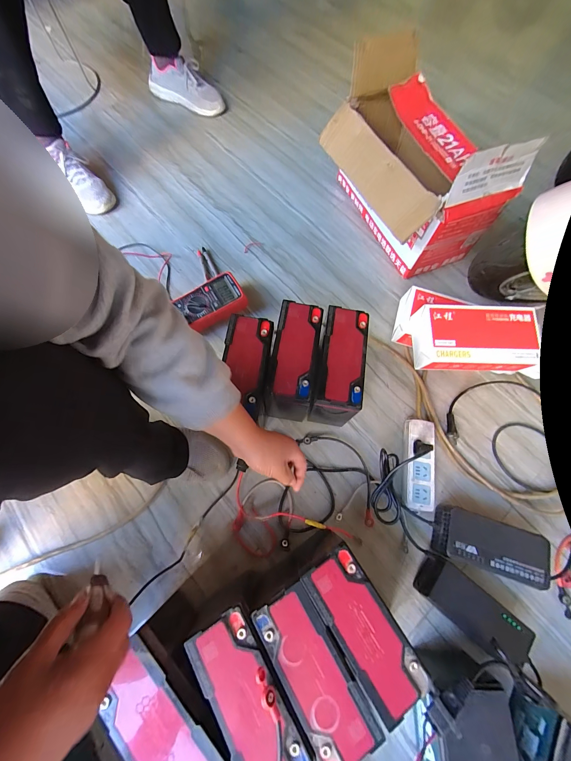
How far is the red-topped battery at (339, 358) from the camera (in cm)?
55.1
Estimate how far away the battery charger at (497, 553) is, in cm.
50.9
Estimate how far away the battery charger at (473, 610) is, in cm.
47.9
